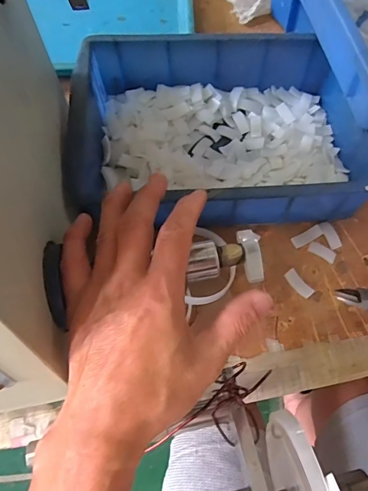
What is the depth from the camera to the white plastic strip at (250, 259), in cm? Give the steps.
Edge pixels: (246, 229), (257, 283)
Physical size across the view ≈ 4.1 cm
Apparent size = √((257 − 246)² + (283 − 229)²) = 55 px
Focal length ≈ 380 px
Depth = focal length × physical size / apparent size = 380 × 4.1 / 55 = 28.3 cm
